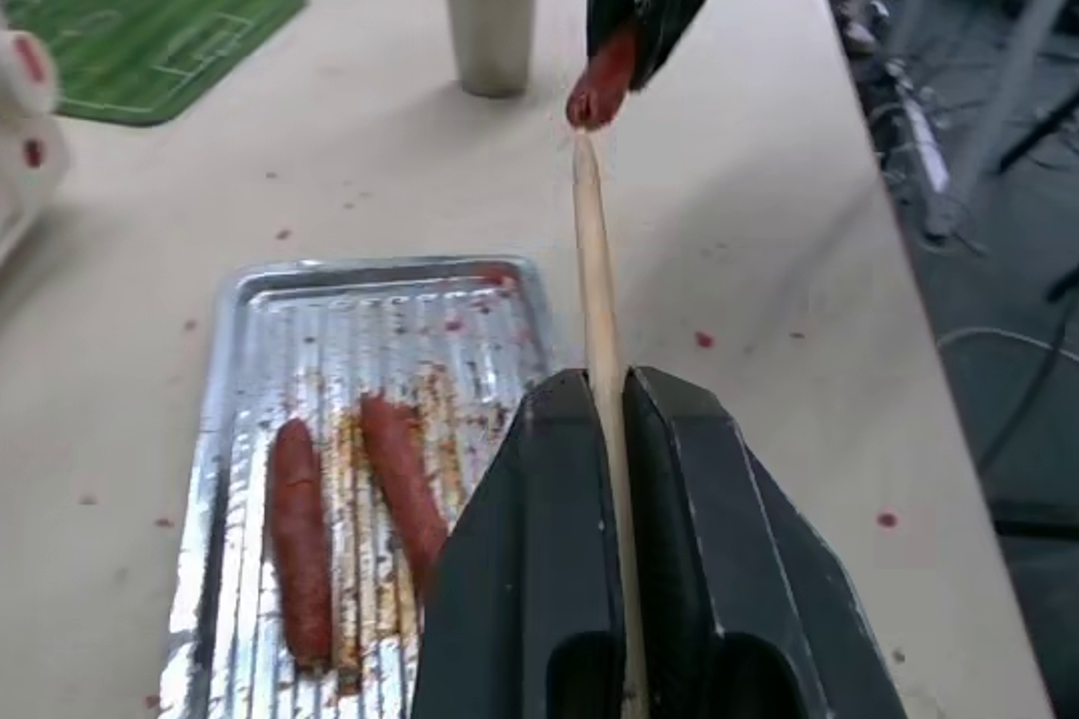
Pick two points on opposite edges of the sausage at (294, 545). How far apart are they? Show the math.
Actual span ≈ 1.7 cm
Opposite edges: (273, 549), (329, 541)
Span in pixels = sqrt((329 - 273)^2 + (549 - 541)^2) = 57 px
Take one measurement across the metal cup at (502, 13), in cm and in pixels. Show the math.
Actual span ≈ 5.1 cm
Opposite edges: (449, 13), (533, 13)
Span in pixels = 533 - 449 = 84 px
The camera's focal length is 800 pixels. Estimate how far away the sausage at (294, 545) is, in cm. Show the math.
Depth = focal length * actual span / span in pixels = 800 * 1.7 / 57 = 23.9 cm
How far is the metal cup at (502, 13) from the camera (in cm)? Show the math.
Depth = focal length * actual span / span in pixels = 800 * 5.1 / 84 = 48.6 cm
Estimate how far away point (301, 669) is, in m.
0.232
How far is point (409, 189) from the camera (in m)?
0.433
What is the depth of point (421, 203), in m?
0.423
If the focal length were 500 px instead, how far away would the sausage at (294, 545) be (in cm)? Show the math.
Depth = focal length * actual span / span in pixels = 500 * 1.7 / 57 = 14.9 cm
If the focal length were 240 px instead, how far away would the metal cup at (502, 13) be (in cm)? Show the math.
Depth = focal length * actual span / span in pixels = 240 * 5.1 / 84 = 14.6 cm
